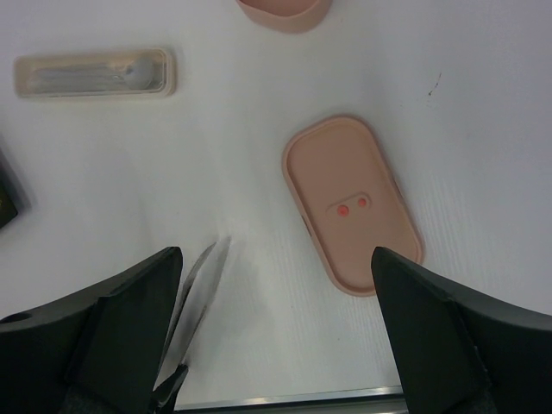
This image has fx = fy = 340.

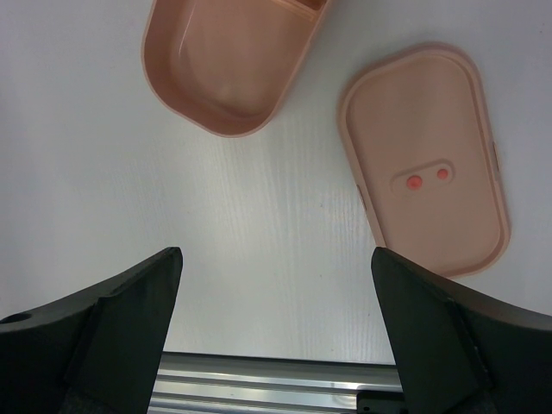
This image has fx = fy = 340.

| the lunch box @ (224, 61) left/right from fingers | left by 4 cm |
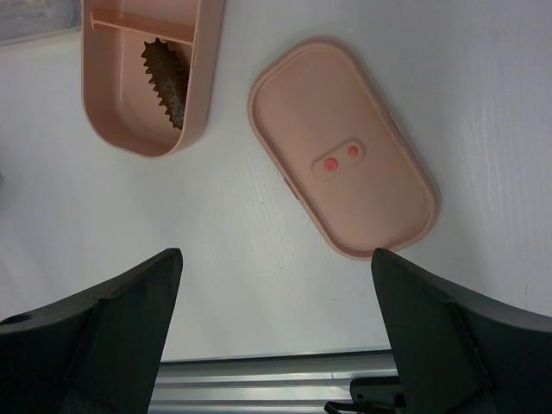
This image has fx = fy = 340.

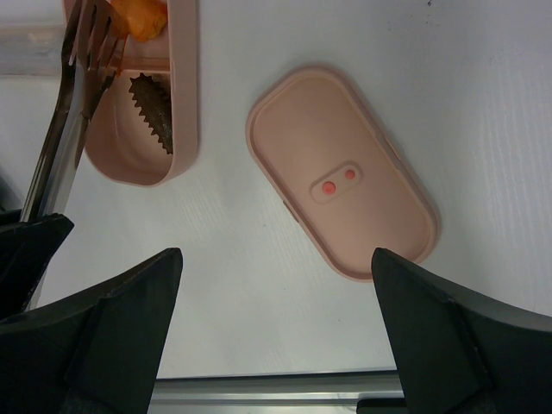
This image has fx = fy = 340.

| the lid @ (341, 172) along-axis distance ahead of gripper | 12 cm |
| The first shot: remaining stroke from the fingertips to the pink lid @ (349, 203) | 15 cm |
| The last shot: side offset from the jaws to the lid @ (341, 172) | right by 5 cm |
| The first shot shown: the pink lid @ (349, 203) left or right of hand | right |
